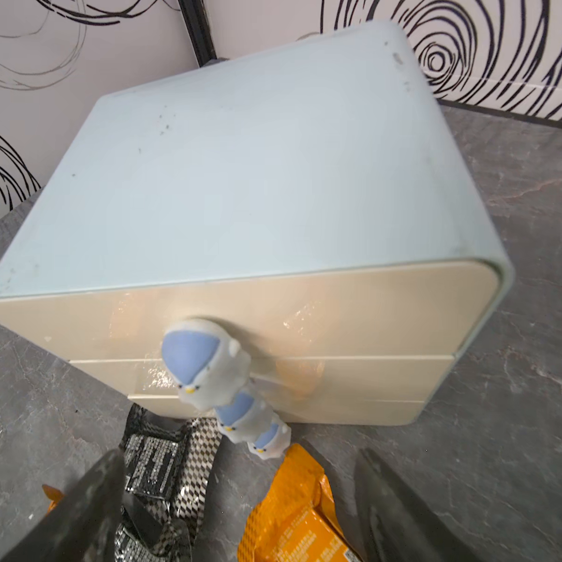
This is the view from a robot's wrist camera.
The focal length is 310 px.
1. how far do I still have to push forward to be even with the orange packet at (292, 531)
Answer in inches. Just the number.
1.4
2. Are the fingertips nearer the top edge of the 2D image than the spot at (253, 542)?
yes
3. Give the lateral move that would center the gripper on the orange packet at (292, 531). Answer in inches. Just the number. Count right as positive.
1.1
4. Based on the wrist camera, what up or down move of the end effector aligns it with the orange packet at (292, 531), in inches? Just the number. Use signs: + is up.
-4.1
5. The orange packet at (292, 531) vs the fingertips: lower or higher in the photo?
lower
